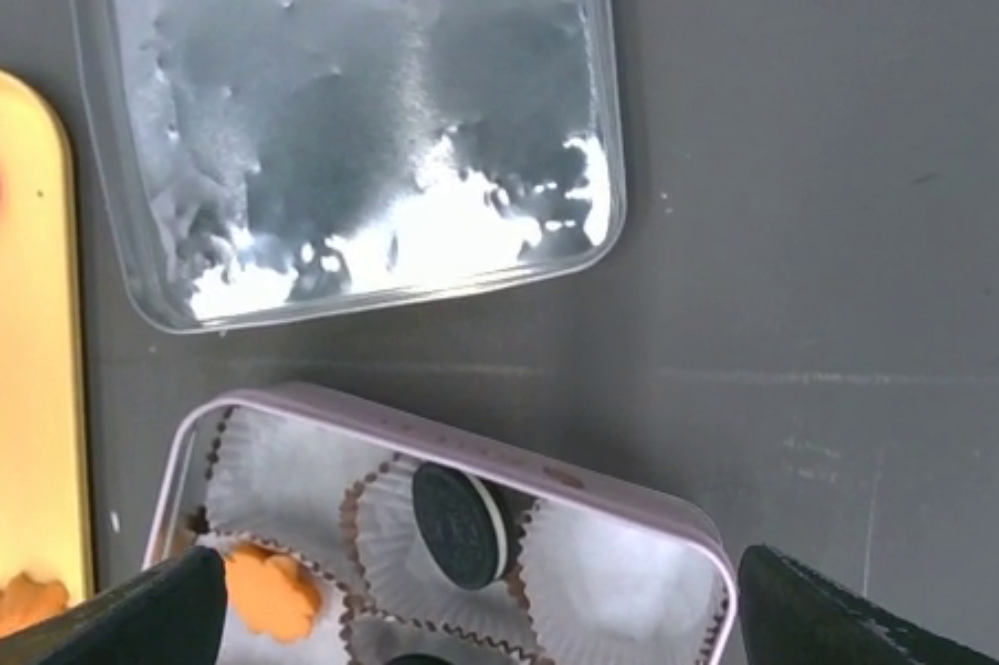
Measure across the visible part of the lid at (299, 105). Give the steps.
Actual size: about 19.4 cm
Edge pixels: (91, 125), (617, 75)
Size in the image = sqrt((617 - 91)^2 + (125 - 75)^2) = 528 px
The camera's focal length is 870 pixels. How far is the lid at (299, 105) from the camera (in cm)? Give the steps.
Depth = focal length * actual size / size in the image = 870 * 19.4 / 528 = 32.0 cm
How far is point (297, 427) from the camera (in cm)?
31.7
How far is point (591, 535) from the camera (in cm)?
29.4
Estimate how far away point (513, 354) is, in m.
0.310
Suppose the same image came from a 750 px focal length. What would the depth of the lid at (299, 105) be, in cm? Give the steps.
Depth = focal length * actual size / size in the image = 750 * 19.4 / 528 = 27.6 cm
